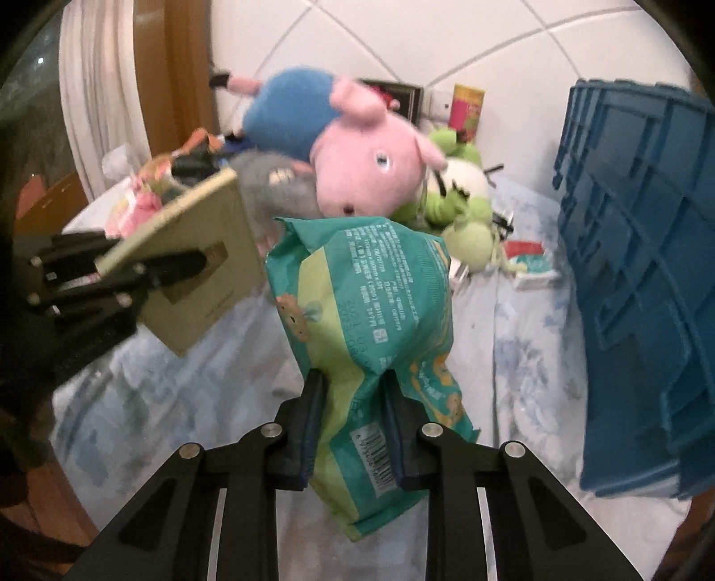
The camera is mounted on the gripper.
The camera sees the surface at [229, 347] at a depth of 23.1 cm.
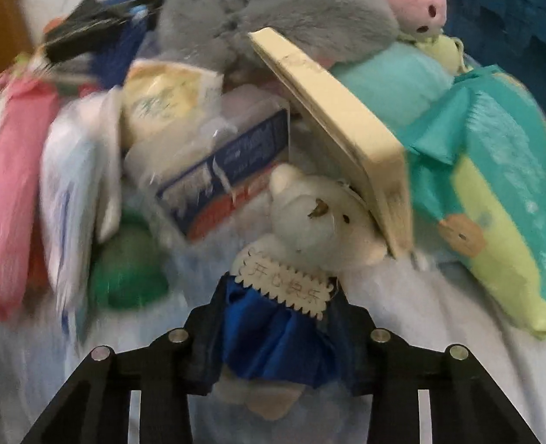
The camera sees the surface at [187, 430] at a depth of 4.5 cm.
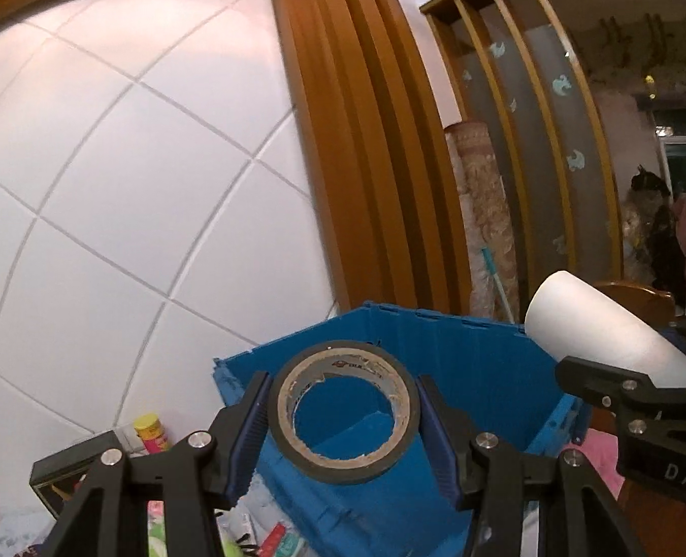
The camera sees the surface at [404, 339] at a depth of 66.3 cm.
